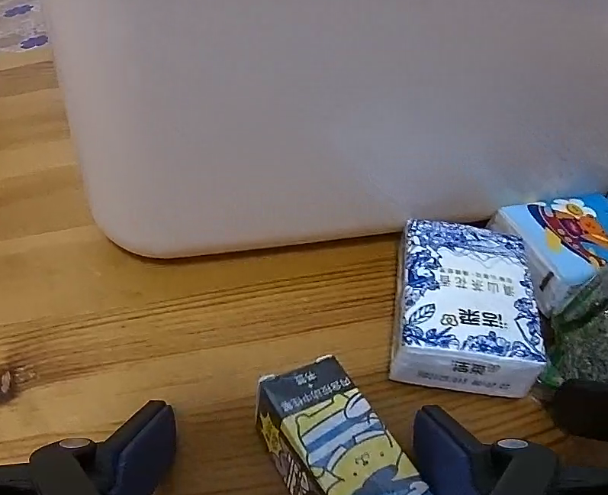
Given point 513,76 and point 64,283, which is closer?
point 513,76

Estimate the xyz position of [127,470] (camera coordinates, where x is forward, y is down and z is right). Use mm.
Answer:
(110, 47, -38)

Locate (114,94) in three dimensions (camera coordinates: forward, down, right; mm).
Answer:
(155, -45, -55)

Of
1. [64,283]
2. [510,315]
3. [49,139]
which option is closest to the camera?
[510,315]

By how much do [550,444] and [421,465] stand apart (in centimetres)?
6.1

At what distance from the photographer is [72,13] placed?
5.44 inches

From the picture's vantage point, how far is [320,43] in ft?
0.51

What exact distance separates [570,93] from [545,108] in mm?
12

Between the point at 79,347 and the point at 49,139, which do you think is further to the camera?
the point at 49,139

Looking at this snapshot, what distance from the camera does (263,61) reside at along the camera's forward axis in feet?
0.51

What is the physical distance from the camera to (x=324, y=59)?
15.9cm

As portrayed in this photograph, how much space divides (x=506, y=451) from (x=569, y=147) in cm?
15.8

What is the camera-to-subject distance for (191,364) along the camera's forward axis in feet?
0.59

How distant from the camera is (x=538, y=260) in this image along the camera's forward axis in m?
0.20

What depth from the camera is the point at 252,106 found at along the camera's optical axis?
0.17 meters

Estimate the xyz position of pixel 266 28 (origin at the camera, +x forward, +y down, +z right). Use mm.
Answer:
(147, -60, -10)

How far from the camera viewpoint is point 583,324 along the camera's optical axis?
17.5cm

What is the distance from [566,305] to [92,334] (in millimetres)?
168

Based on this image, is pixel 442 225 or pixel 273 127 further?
pixel 442 225

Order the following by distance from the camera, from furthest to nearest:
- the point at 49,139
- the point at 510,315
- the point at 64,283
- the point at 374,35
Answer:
the point at 49,139
the point at 64,283
the point at 510,315
the point at 374,35

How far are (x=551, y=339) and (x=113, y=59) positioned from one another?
0.572 ft

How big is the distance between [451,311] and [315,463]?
0.243ft

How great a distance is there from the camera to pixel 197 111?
163mm
